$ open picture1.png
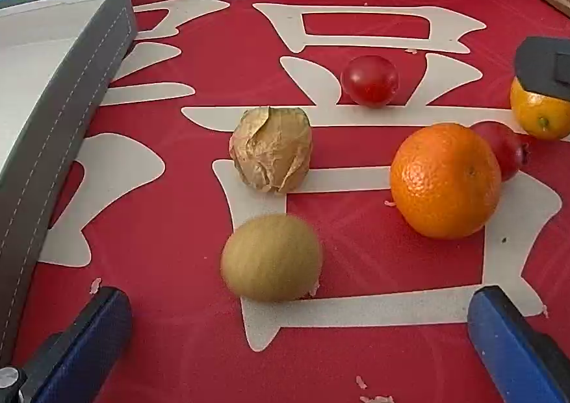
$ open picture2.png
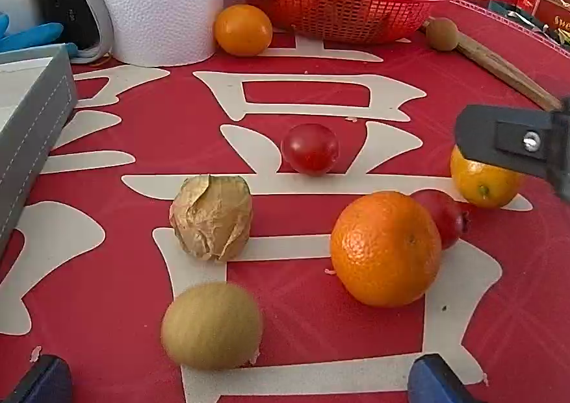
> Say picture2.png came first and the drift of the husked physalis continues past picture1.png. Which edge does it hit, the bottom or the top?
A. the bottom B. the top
B.
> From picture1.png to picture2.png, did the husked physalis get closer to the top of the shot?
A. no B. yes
A.
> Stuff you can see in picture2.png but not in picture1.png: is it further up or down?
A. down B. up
B.
